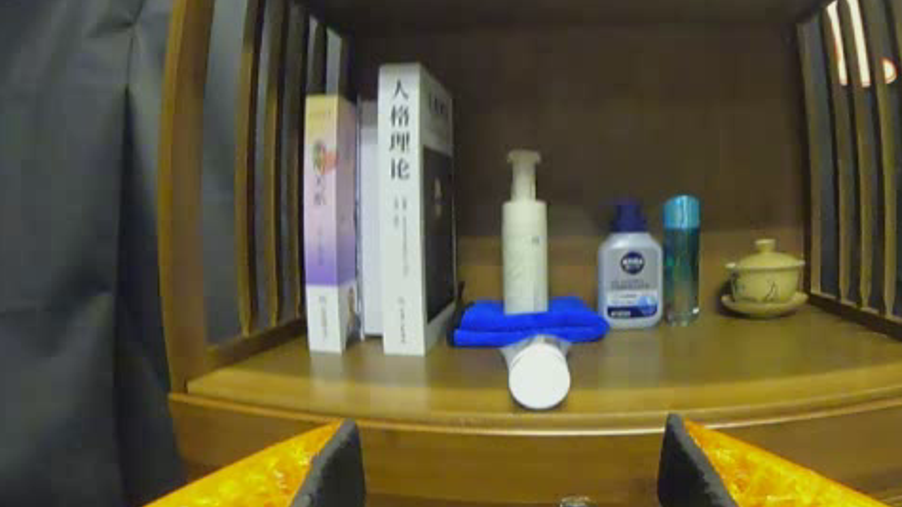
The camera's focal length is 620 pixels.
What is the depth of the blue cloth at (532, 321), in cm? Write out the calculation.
True size ≈ 12.5 cm
Opposite edges: (455, 325), (603, 318)
Size in pixels = √((603 − 455)² + (325 − 318)²) = 148 px
Depth = focal length × true size ÷ size in pixels = 620 × 12.5 ÷ 148 = 52.4 cm
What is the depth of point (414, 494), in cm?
32.3
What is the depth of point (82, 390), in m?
0.666
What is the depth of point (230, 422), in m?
0.334
